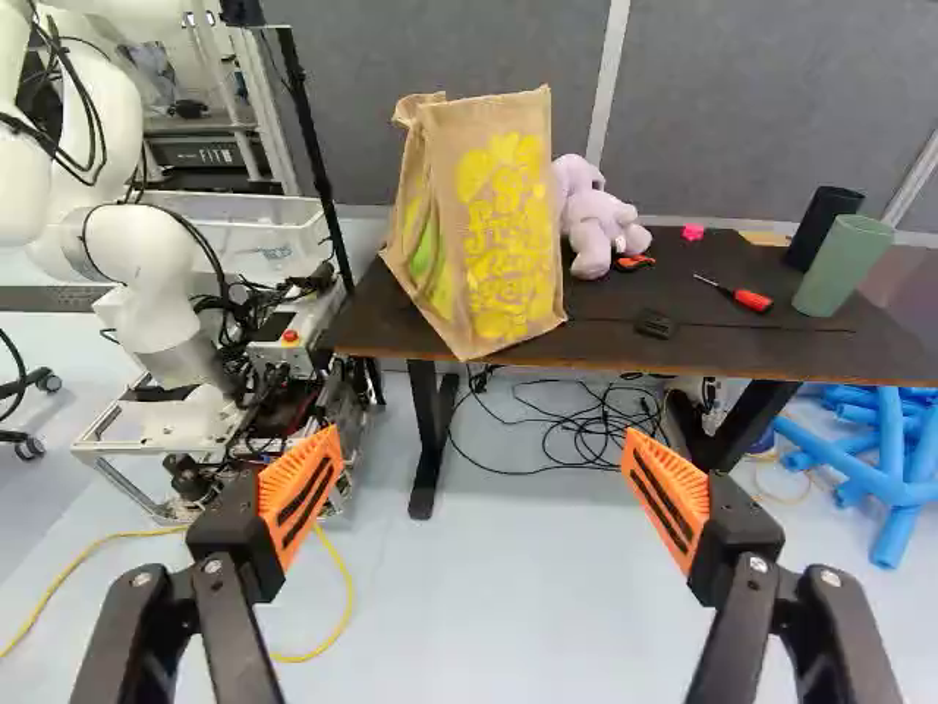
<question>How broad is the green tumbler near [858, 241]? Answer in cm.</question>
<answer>8.1 cm.</answer>
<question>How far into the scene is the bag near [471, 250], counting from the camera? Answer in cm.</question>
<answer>44.8 cm.</answer>
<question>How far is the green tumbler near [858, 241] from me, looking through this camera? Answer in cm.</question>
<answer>54.0 cm.</answer>
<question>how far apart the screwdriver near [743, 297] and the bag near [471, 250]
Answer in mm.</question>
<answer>558 mm.</answer>
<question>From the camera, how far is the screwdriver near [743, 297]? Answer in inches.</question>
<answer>26.1 in.</answer>
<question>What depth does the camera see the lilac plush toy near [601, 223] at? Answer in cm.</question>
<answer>71.7 cm.</answer>
